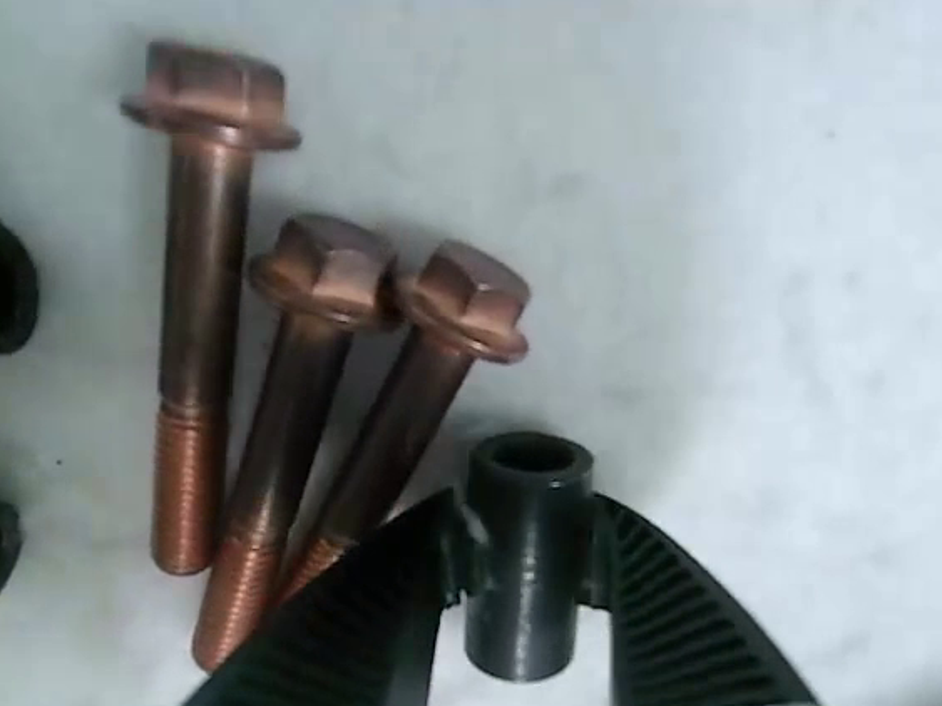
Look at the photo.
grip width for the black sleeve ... 18 millimeters.
